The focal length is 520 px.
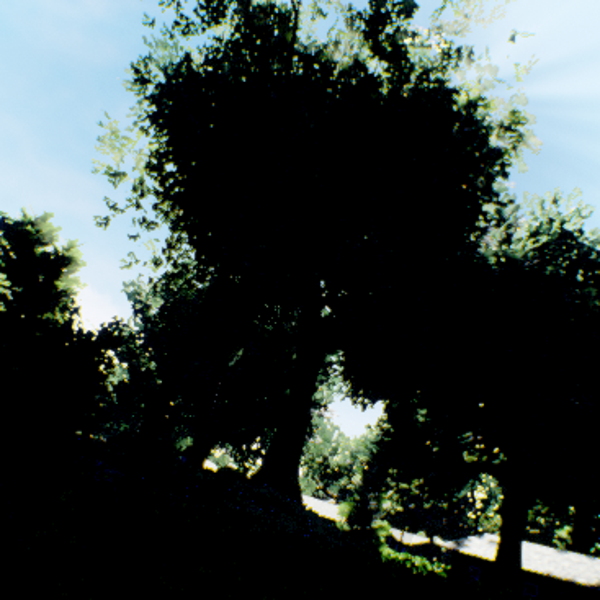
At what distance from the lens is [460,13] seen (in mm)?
18580

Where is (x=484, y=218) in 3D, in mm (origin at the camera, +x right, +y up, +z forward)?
(8735, 3824, 25628)

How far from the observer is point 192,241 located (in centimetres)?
3787

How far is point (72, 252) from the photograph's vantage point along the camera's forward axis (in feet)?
171

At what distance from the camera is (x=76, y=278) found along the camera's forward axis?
178 feet

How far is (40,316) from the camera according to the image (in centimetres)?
4836

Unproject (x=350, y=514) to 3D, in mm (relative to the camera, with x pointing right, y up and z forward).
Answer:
(7580, -32370, 77477)

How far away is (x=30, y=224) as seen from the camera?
51541mm

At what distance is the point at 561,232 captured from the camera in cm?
2865

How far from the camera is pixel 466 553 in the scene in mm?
42788

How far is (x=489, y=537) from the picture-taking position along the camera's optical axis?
156 ft
